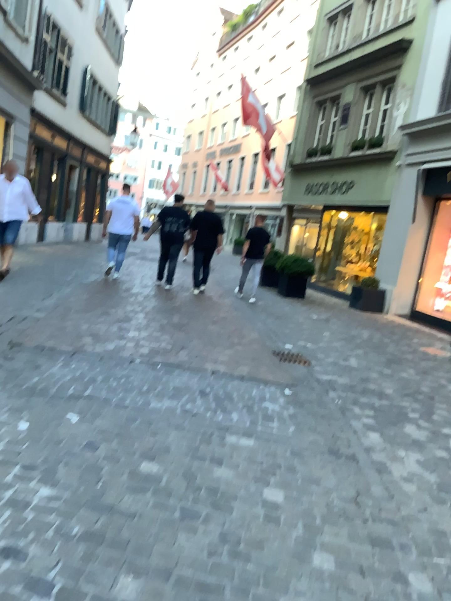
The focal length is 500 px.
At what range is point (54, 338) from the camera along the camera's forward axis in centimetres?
482

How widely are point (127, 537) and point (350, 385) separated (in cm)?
343

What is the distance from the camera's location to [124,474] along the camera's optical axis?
2.45 metres

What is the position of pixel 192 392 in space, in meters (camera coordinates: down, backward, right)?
(0.76, -3.90, -0.25)

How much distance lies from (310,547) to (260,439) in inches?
42.8

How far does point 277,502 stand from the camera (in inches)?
97.1

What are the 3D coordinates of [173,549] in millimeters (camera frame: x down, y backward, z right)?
(997, -1955, -198)

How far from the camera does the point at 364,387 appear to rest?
16.4 feet

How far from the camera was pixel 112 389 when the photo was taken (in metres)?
3.65

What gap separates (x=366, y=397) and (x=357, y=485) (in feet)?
6.42

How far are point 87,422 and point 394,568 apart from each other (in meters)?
1.81

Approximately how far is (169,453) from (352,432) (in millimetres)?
1575

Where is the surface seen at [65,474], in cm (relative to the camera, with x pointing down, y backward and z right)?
(85, -236, -75)

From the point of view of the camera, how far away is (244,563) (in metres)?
1.96

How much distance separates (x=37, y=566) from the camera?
1.73 metres

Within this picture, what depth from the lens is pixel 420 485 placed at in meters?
2.97

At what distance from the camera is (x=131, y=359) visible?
14.9 ft
